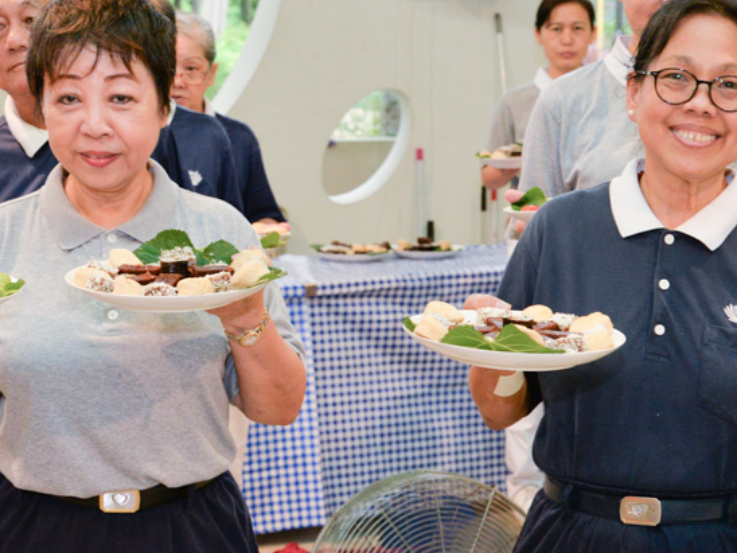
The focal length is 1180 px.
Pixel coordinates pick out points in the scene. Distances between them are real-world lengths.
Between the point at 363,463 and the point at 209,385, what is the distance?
2.40 meters

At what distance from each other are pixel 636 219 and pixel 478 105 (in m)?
4.38

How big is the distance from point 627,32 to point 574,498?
3.45ft

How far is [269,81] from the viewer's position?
5667 mm

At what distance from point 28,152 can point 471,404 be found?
6.90 ft

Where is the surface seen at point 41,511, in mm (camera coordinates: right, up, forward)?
(-439, -316, 1598)

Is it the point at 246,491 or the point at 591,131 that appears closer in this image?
the point at 591,131

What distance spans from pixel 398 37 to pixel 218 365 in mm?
4377

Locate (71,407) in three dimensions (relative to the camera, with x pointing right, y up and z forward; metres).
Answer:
(-0.39, -0.17, 1.56)

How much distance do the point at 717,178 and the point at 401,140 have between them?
171 inches

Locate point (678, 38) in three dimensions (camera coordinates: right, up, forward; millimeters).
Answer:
(414, 318, 1561)

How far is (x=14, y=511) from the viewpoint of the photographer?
5.29 feet

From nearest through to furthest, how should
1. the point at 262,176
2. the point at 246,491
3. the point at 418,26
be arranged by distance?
the point at 262,176, the point at 246,491, the point at 418,26

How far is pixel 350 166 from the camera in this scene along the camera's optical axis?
22.1 ft

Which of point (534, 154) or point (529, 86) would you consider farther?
point (529, 86)

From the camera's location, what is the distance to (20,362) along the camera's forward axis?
156 cm

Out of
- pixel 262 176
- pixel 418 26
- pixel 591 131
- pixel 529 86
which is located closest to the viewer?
pixel 591 131

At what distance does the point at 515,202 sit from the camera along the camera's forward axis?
2.36 metres

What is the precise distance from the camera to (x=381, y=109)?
1192 centimetres

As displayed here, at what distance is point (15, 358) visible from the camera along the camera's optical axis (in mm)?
1560

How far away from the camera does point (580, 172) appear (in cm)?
217

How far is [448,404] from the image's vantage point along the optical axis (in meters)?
4.02

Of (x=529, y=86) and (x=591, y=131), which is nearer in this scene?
(x=591, y=131)
